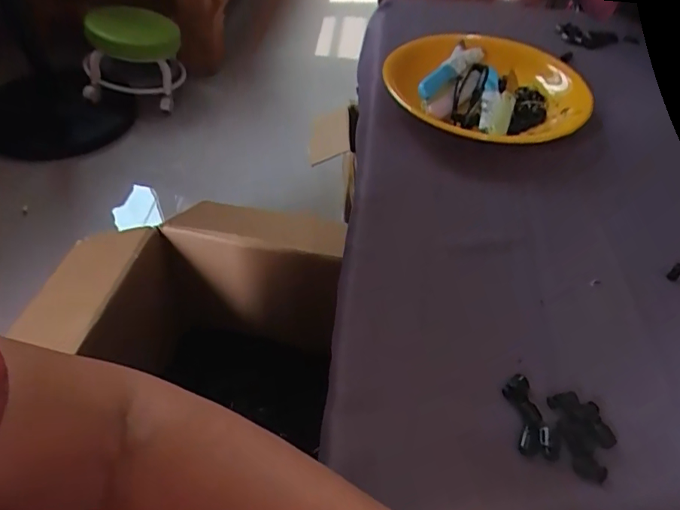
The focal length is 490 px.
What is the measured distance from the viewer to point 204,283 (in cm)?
82.5

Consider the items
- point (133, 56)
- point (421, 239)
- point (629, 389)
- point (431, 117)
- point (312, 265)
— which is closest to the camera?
point (629, 389)

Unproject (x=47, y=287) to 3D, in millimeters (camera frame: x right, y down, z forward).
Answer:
(-493, 55, 824)

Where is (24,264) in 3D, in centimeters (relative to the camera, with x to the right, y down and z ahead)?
(-85.4, 2.5, 132.2)

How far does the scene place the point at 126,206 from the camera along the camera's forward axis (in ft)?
6.925

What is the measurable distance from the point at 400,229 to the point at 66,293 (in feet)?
2.145

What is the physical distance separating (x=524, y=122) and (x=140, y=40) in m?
0.882

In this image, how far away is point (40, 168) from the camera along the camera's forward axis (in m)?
1.200

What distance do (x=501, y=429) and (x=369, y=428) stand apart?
9.1cm

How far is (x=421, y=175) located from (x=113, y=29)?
2.973 ft

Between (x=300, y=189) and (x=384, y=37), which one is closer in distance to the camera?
(x=384, y=37)

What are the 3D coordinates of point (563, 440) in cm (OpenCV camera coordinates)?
(15.2, 12.6, 33.3)

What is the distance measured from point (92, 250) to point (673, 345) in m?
0.767

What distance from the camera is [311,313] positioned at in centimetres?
85.0

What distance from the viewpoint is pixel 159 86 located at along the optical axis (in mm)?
1326

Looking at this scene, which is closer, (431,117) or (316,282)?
(431,117)

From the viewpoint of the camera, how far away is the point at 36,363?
10.16 inches

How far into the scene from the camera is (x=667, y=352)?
0.396 m

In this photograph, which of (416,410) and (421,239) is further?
(421,239)

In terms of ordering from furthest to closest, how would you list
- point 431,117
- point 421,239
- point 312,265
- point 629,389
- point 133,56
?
point 133,56 → point 312,265 → point 431,117 → point 421,239 → point 629,389

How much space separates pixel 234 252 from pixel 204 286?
0.108 metres

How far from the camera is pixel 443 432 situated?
336 mm

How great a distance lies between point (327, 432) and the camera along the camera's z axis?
0.344m
